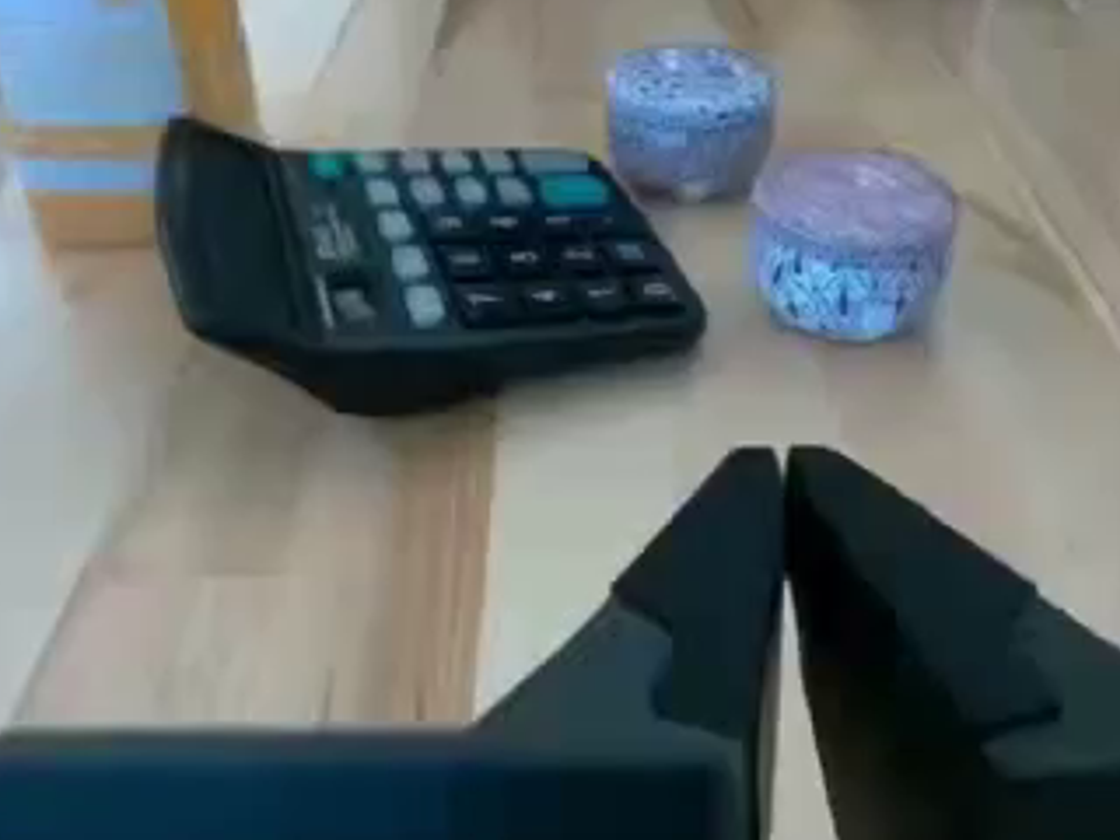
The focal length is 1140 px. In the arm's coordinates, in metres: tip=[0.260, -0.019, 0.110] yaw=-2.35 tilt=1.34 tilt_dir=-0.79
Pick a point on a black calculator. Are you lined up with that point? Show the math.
Black calculator: at (418, 274)
Where the gripper would land if lowered straight down: below the image
Offset right in the image: about -0.080 m
Offset up in the image: about 0.188 m
Image right, in the arm's axes = (cos(yaw), sin(yaw)) = (cos(-2.35), sin(-2.35)) = (-0.703, -0.711)
Image up, in the arm's axes = (-sin(yaw), cos(yaw)) = (0.711, -0.703)
Move = offset right * image right + offset up * image up = -0.080 * (-0.703, -0.711) + 0.188 * (0.711, -0.703) = (0.190, -0.075) m
New position = tip + move = (0.260, -0.019) + (0.190, -0.075) = (0.450, -0.094) m
Distance to move = sqrt(0.190^2 + (-0.075)^2) = 0.204 m
Lined up (within 0.02 m)? 0.204 >= 0.02, so no
